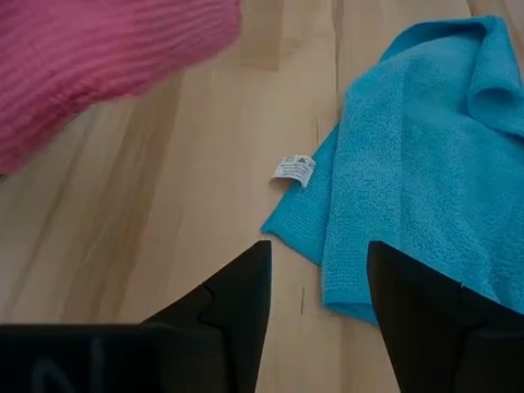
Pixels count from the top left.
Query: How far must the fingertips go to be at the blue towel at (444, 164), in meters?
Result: 0.149
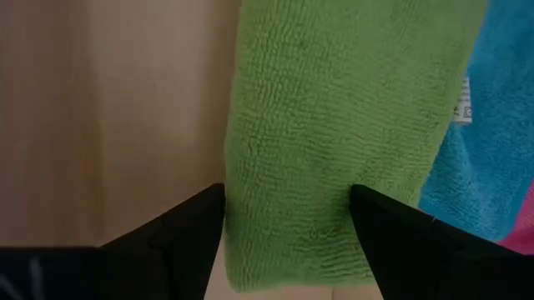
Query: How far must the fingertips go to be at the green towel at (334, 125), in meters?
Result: 0.034
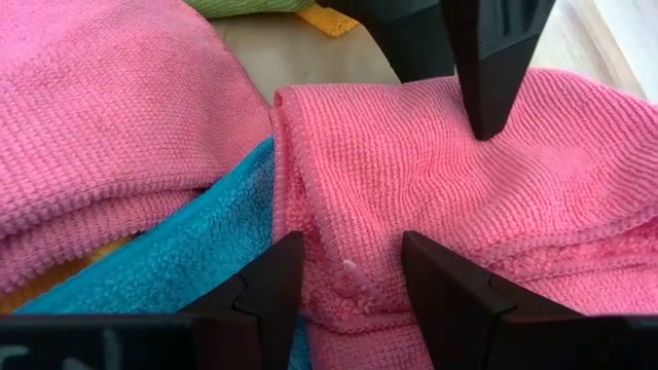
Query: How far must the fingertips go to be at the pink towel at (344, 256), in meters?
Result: 0.008
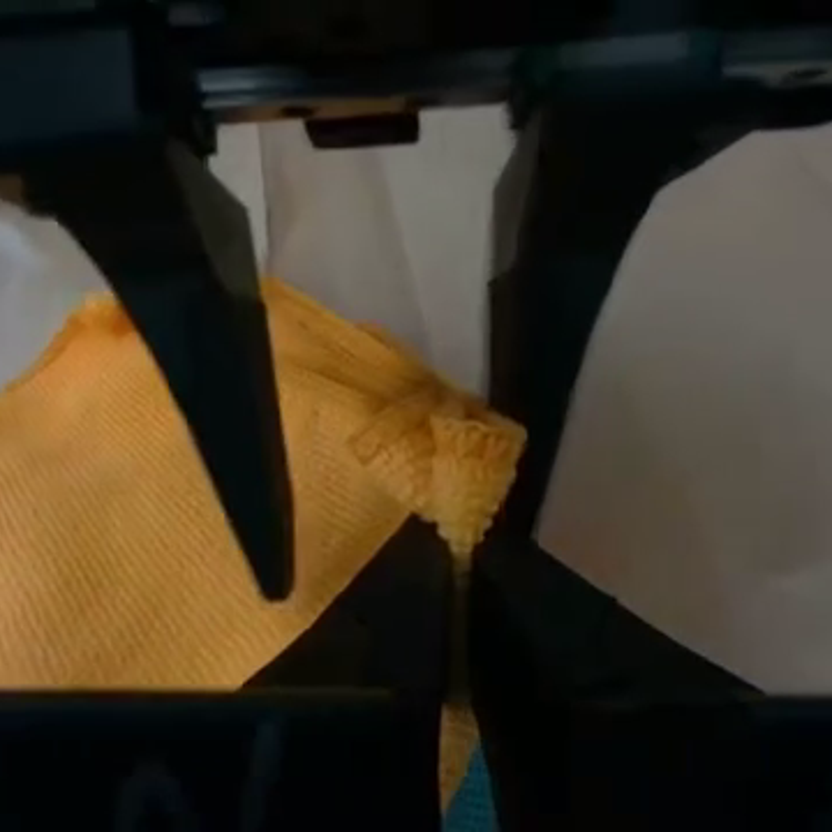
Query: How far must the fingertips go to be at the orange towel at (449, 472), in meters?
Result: 0.013
